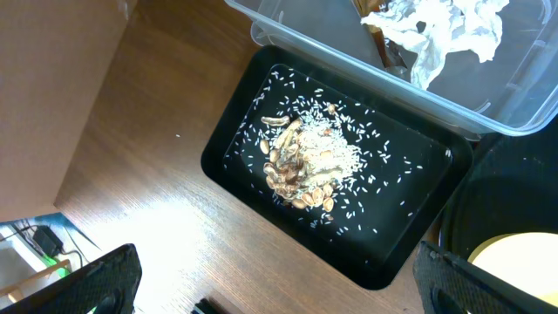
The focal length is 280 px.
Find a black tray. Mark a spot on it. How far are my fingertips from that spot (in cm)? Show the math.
Where the fingertips would meet: at (277, 258), depth ~ 9.5 cm
Black tray: at (367, 252), depth ~ 34.0 cm
Ahead = object depth - fingertip depth = 34.0 - 9.5 = 24.5 cm
Right of the fingertips ~ 10.6 cm
Down from the fingertips ~ 8.0 cm
Straight-line distance = sqrt(ahead**2 + right**2 + down**2) = sqrt(24.5**2 + 10.6**2 + 8.0**2) = 27.9 cm
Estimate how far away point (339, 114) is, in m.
0.355
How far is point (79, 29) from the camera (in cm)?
42.0
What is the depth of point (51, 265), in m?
1.737
